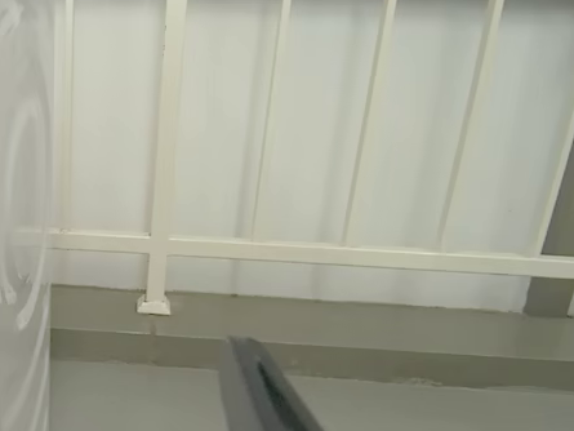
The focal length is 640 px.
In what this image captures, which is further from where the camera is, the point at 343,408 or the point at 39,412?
the point at 343,408

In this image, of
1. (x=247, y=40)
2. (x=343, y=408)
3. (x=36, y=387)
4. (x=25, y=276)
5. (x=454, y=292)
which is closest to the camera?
(x=25, y=276)

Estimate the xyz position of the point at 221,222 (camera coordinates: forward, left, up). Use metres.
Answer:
(1.547, 0.155, -0.014)

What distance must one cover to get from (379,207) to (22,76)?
1.124 m

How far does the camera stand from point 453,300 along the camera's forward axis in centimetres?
172.4

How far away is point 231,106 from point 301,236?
0.346 metres

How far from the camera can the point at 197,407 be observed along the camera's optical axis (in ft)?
3.861

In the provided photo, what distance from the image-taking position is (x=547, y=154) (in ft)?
5.458

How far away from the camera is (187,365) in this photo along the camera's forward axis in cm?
132.7

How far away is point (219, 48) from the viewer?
4.830 feet

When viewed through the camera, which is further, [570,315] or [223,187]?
[570,315]

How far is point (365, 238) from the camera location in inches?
63.09

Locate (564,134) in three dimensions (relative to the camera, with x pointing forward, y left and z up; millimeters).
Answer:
(1595, -552, 158)

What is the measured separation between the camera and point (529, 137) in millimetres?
1642

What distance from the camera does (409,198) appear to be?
1605mm

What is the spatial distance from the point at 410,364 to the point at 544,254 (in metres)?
0.468

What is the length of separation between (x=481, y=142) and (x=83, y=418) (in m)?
1.065

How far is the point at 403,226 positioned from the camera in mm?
1615

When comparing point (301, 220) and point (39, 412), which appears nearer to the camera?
point (39, 412)

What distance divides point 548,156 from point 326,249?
1.731ft

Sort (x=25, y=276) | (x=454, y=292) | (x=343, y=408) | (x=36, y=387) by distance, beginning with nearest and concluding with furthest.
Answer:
1. (x=25, y=276)
2. (x=36, y=387)
3. (x=343, y=408)
4. (x=454, y=292)

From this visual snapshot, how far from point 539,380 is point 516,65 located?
26.04 inches

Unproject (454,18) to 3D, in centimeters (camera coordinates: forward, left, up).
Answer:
(153.7, -32.1, 39.8)
